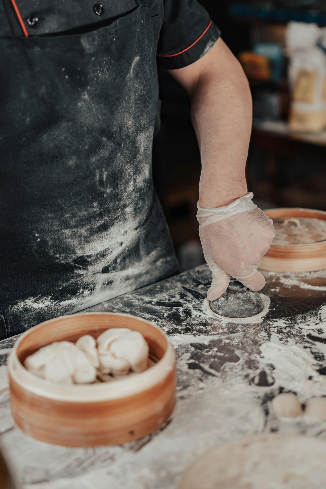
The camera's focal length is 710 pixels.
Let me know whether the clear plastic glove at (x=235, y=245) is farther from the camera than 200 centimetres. no
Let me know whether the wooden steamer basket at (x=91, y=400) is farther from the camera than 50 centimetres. yes
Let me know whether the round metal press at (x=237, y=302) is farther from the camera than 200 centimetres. no
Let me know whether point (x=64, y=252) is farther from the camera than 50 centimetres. yes
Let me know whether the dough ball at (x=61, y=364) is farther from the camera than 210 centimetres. no
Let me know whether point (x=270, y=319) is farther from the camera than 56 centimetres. yes
